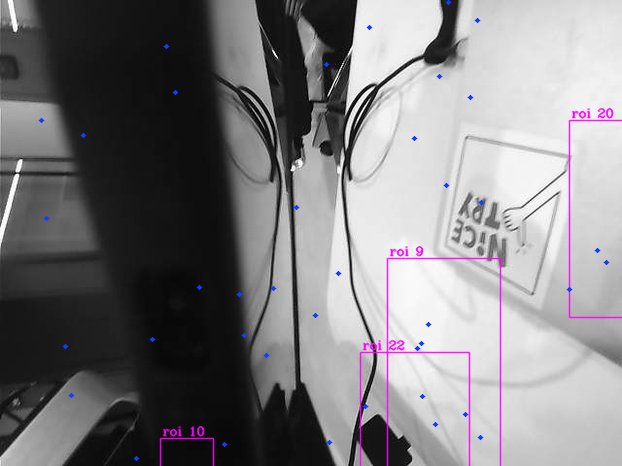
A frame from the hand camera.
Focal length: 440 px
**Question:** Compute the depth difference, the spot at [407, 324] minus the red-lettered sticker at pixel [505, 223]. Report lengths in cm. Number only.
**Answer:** 12.5

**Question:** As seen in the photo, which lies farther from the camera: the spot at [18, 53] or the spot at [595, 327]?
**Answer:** spot at [18, 53]

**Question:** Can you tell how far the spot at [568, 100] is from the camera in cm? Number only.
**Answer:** 22.0

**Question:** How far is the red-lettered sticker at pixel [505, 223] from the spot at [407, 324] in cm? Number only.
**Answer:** 15.5

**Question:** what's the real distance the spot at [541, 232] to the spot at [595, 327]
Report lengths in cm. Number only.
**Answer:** 5.4

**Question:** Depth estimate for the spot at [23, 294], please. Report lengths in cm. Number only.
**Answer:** 281.2

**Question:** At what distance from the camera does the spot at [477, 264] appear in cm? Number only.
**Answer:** 28.5

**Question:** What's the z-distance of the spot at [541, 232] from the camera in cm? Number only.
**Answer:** 23.8

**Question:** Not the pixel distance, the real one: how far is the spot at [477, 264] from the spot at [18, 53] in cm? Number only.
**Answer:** 195.2

